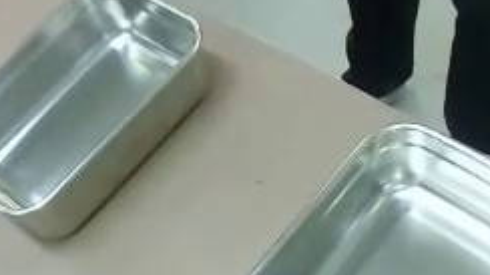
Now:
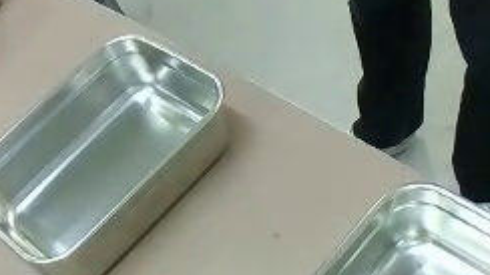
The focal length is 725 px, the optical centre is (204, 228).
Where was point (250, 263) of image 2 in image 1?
[231, 210]
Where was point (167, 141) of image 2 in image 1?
[145, 87]
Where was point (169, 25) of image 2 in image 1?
out of view
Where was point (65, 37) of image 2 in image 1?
out of view
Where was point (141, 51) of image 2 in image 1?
out of view
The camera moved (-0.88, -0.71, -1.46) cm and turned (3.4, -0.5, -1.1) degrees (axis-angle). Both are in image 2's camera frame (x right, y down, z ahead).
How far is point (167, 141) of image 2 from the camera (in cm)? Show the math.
Match in image 1: (145, 87)
Lens distortion: small
Without the rotation = (145, 87) rotated by (-3.4, 0.5, 1.1) degrees = (154, 130)
Shift in x = 154 - 167 = -13 px
Pixels from centre = 154 - 204 = -50 px
Depth = (focal length × move right - pixels from centre × move ahead) / shift = (725 × (-0.88) - (-50) × (-1.46)) / (-13) = (-638 - 73) / (-13) = -711 / (-13) = 54.7 cm
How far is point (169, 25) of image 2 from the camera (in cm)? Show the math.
Match in image 1: out of view, so can't triangulate
Depth ≈ 199.0 cm
